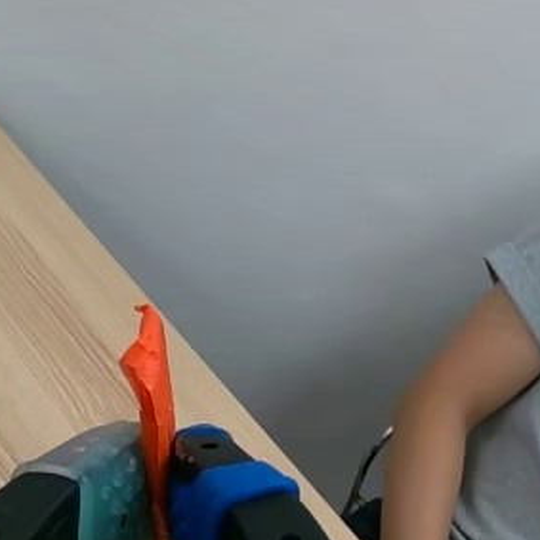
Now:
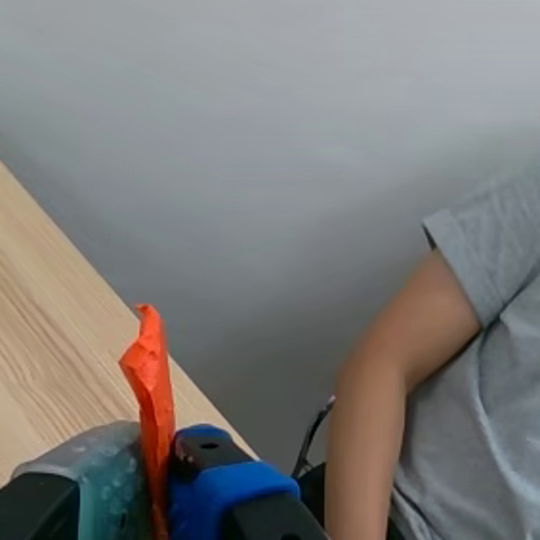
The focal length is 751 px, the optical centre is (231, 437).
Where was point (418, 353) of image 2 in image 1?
[482, 392]
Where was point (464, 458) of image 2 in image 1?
[530, 500]
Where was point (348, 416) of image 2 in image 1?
[405, 453]
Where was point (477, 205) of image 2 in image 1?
out of view
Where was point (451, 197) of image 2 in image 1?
[514, 233]
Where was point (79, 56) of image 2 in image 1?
[143, 95]
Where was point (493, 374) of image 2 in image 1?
out of view
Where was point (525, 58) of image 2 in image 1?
out of view
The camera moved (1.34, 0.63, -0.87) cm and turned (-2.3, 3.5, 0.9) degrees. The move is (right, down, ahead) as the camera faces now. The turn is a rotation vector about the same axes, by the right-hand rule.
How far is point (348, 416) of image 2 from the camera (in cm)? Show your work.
In image 1: (405, 453)
Lens distortion: small
Corrected for the turn = (405, 453) rotated by (2.3, -3.5, -0.9) degrees = (357, 420)
Parallax in x = 357 - 348 = 9 px, too small to triangulate
Estimated depth ≈ 80.3 cm
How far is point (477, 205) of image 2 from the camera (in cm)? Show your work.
In image 1: out of view, so can't triangulate
Estimated depth ≈ 79.5 cm
